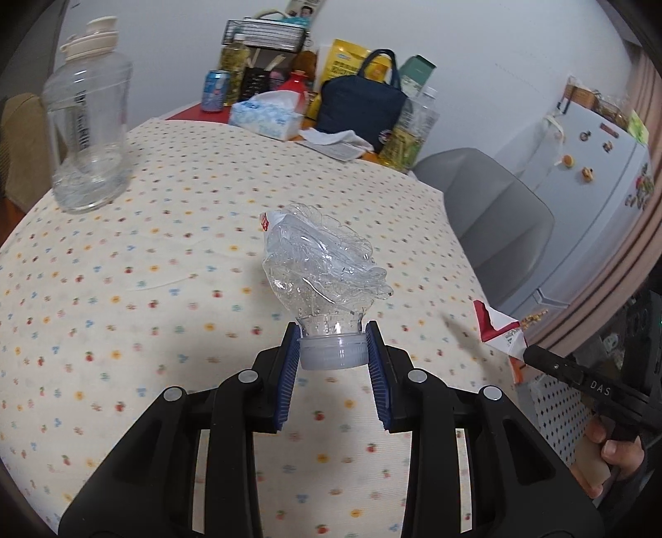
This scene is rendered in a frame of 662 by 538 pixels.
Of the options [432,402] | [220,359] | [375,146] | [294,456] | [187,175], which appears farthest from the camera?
[375,146]

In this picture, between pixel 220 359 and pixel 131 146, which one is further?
pixel 131 146

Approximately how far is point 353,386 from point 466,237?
65.1cm

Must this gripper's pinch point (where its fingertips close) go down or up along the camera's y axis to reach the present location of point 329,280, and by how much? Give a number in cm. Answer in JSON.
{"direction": "up", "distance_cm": 2.8}

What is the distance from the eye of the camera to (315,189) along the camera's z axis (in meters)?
0.372

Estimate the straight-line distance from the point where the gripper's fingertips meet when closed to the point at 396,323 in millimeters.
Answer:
132

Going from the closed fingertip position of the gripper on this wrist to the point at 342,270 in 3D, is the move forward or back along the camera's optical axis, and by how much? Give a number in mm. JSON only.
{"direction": "back", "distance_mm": 19}

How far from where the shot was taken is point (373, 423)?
164 millimetres

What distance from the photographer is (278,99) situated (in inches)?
17.39

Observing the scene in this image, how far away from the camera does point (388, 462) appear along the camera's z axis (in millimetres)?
143

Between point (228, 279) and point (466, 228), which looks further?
point (466, 228)

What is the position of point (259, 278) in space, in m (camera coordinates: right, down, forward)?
(-0.065, 0.012, 0.224)

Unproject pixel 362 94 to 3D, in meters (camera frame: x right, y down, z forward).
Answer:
(0.078, -0.421, 0.524)

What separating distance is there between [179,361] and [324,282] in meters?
0.128

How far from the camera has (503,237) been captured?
573 millimetres

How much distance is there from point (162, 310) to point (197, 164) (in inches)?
9.85

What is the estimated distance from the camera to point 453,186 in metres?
0.691

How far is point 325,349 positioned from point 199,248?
181mm

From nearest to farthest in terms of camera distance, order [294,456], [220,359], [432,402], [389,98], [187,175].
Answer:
[432,402], [294,456], [220,359], [187,175], [389,98]

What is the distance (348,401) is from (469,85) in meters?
1.142

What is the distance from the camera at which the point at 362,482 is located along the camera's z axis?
0.416 feet

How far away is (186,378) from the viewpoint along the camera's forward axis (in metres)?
0.142

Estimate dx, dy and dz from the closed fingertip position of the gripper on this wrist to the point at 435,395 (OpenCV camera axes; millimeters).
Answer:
(31, 4, -67)

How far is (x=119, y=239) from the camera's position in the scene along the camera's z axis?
189 millimetres

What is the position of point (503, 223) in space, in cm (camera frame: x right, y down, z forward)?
(47.9, -11.5, 58.2)

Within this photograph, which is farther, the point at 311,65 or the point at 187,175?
the point at 311,65

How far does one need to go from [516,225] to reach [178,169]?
76.1cm
